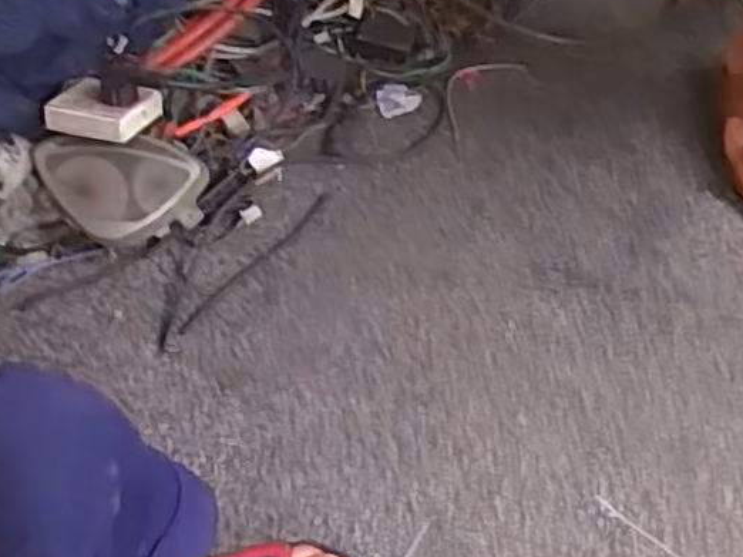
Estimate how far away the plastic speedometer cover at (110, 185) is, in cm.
99.3
